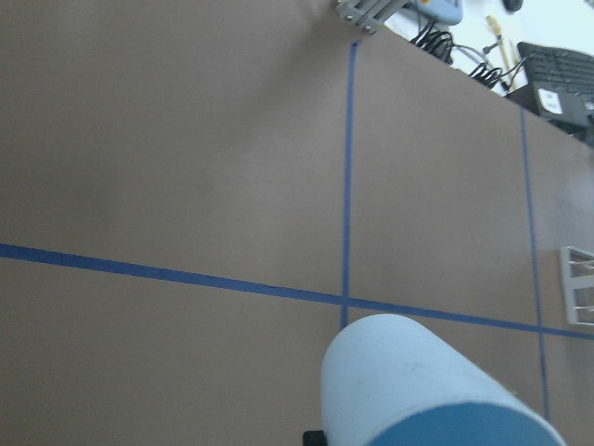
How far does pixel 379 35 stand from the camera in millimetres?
615

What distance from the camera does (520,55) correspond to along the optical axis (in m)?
1.060

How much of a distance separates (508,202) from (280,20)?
1.500ft

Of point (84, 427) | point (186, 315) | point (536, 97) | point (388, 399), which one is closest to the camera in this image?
point (388, 399)

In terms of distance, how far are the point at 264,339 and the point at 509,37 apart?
1017 millimetres

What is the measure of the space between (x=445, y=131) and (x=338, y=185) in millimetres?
246

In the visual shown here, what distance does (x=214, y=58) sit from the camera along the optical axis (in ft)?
1.508

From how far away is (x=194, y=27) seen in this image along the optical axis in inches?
17.91

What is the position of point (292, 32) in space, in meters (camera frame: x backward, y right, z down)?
(-0.529, -0.006, -0.237)

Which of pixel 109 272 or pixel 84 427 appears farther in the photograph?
pixel 109 272

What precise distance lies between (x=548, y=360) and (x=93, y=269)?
66.6 centimetres

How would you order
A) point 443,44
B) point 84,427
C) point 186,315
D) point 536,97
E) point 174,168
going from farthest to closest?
point 536,97 → point 443,44 → point 174,168 → point 186,315 → point 84,427

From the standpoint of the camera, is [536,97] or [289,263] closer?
[289,263]

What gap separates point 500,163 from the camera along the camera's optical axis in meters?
0.717

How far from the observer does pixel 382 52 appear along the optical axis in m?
0.614

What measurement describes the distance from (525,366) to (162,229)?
56.0 cm

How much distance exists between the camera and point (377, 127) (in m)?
0.572

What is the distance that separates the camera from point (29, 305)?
319mm

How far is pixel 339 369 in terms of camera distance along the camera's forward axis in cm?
16.8

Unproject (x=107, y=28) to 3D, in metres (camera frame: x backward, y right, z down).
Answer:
(-0.402, -0.178, -0.184)

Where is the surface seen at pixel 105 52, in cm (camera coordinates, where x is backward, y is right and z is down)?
(-39.6, -17.7, -15.9)

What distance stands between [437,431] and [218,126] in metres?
0.357

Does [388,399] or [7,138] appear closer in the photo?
[388,399]
